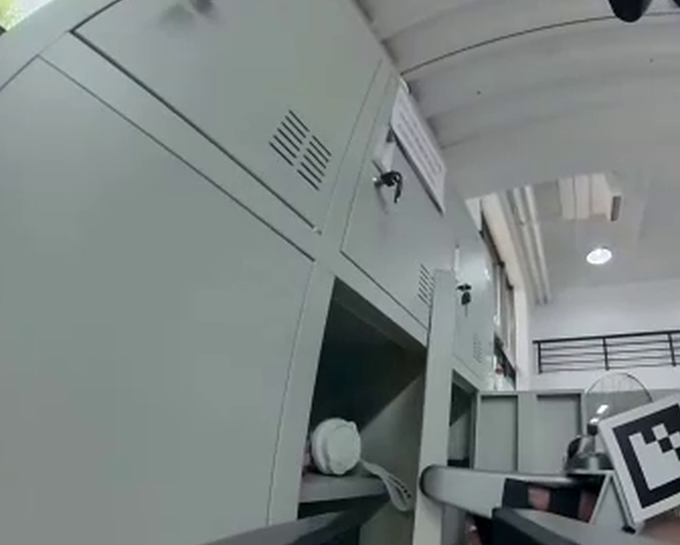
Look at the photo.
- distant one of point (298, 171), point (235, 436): point (298, 171)
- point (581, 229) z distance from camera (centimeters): 457.9
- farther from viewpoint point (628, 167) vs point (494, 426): point (628, 167)
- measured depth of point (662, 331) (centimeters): 399.0
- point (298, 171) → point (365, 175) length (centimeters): 12.3
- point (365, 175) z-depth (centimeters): 40.7
